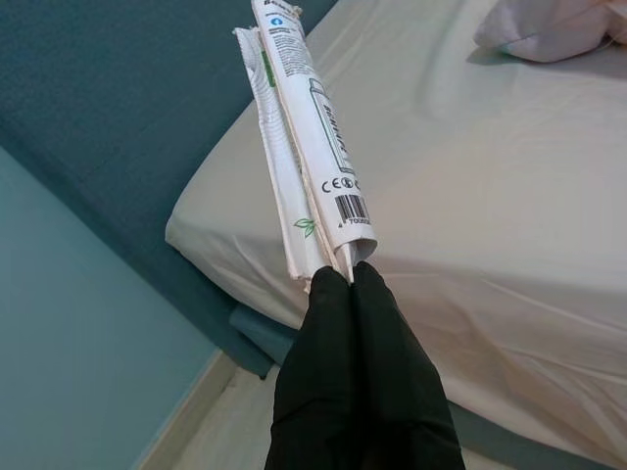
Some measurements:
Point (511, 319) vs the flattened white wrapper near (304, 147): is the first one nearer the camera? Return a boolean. False
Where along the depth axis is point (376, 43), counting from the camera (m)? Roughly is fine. Approximately 0.58 m.
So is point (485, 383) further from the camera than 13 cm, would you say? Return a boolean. True
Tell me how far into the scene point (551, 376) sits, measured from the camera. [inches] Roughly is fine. About 11 in.
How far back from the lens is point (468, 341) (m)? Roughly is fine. That's 0.30 m.
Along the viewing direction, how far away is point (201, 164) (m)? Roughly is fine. About 0.56 m.
